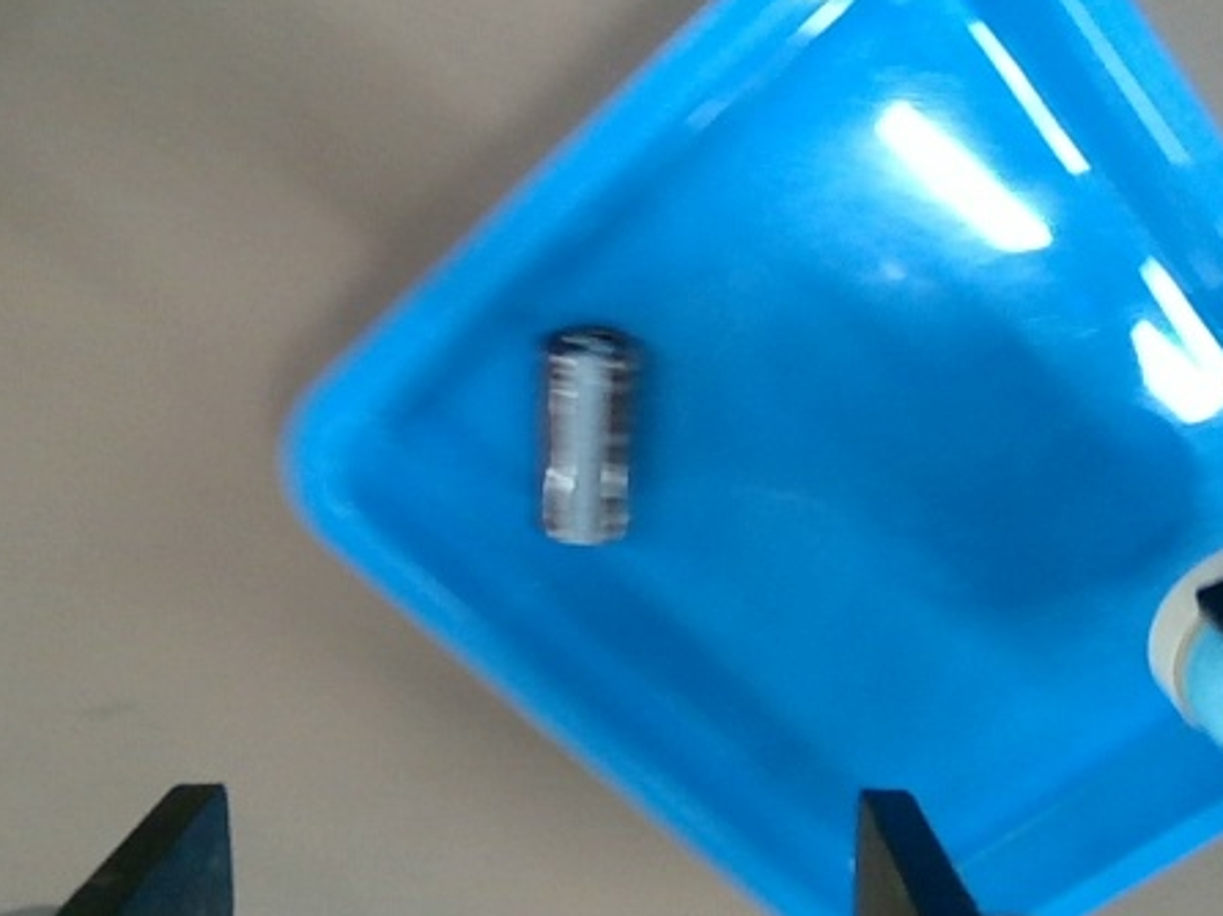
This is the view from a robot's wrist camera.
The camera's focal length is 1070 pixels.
**To drag the small silver capacitor at column 593, row 437 away from the bell at column 1218, row 665, should I pull it rightward in the picture?**
No.

**Interpolating halfway from the bell at column 1218, row 665 toward the small silver capacitor at column 593, row 437, is the new point to the left or right of where you started?**
Left.

